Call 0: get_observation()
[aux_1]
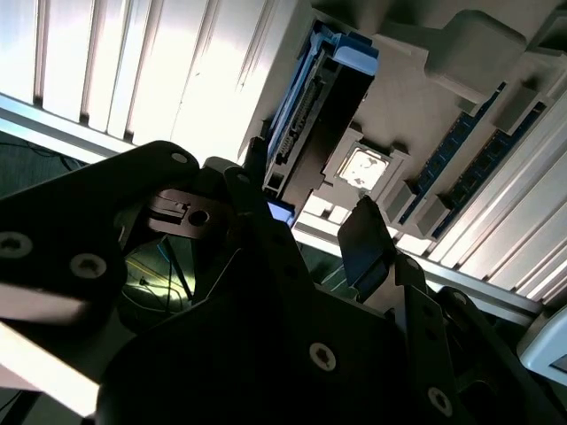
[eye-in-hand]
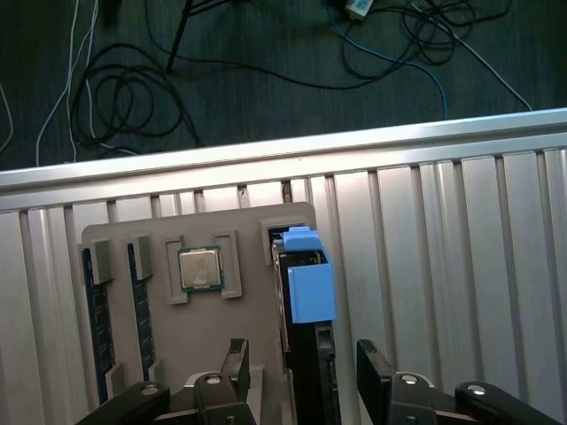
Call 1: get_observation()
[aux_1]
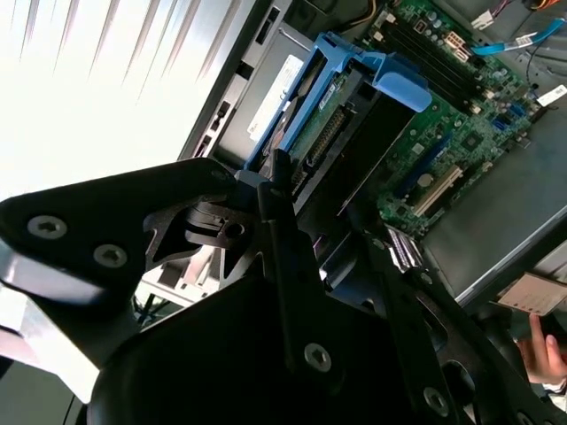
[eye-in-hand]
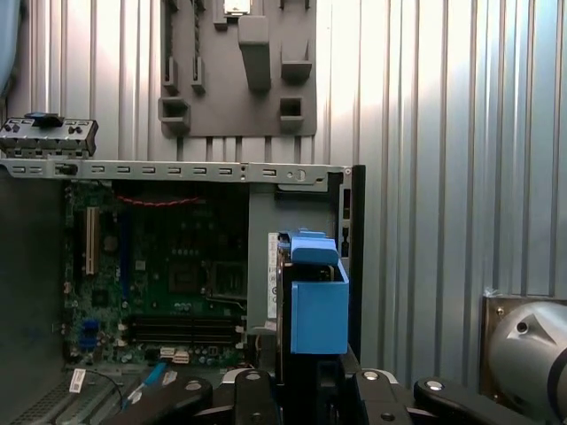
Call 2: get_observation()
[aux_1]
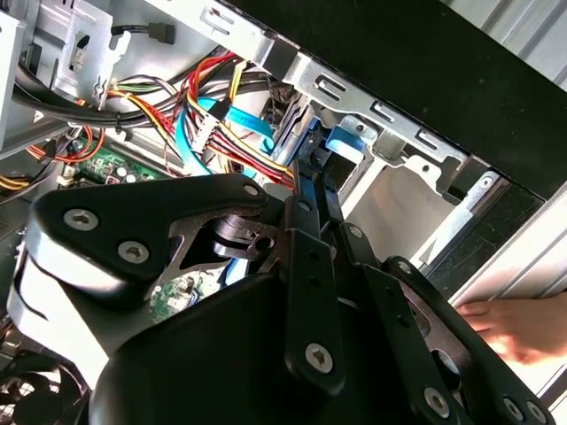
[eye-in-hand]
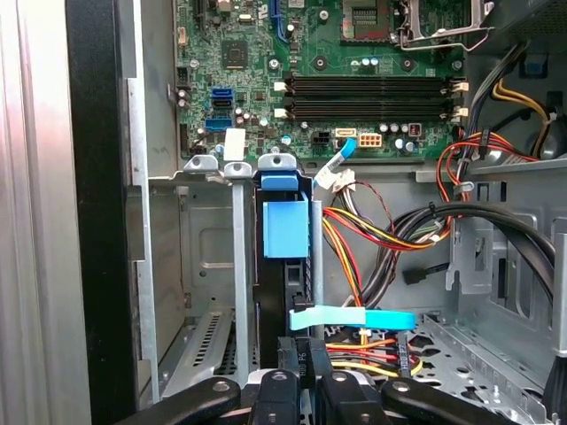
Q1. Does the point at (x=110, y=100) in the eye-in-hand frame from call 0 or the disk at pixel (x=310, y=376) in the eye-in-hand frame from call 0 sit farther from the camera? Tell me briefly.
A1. My answer is the point at (x=110, y=100) in the eye-in-hand frame from call 0.

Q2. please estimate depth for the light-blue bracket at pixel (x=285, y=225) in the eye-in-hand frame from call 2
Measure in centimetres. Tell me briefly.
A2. I'd estimate 16.1 cm.

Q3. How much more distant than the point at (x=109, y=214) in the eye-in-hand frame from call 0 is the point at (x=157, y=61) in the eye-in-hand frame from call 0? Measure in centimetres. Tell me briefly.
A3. It's 83.7 cm deeper.

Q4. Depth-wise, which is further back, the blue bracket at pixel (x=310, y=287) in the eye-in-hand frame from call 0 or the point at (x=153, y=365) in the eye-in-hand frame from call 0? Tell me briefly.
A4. That's the point at (x=153, y=365) in the eye-in-hand frame from call 0.

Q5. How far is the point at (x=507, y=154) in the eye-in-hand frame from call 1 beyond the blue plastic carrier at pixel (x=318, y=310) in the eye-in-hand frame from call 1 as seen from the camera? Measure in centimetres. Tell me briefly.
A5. The point at (x=507, y=154) in the eye-in-hand frame from call 1 is 36.4 cm farther back.

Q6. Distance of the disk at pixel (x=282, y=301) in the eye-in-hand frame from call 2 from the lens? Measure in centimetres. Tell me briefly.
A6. 16.8 cm.

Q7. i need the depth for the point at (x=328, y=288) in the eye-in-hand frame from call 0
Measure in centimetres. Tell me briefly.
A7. The camera is 16.2 cm from the point at (x=328, y=288) in the eye-in-hand frame from call 0.

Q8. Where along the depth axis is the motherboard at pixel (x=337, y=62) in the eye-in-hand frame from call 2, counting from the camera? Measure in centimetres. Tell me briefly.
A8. Maybe 29.4 cm.

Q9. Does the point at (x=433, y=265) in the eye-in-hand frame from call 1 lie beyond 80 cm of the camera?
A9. no

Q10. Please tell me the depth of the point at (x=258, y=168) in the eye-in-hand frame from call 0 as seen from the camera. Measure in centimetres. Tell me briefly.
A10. Its depth is about 32.1 cm.

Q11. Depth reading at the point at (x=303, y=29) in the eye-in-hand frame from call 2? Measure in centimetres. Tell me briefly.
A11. Estimated at 29.1 cm.

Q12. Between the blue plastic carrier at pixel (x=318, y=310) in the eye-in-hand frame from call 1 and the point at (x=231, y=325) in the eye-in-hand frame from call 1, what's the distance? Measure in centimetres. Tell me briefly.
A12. Approximately 36.4 cm.

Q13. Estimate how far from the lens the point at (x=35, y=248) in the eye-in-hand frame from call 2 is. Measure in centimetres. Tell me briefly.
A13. 31.0 cm, roughly.

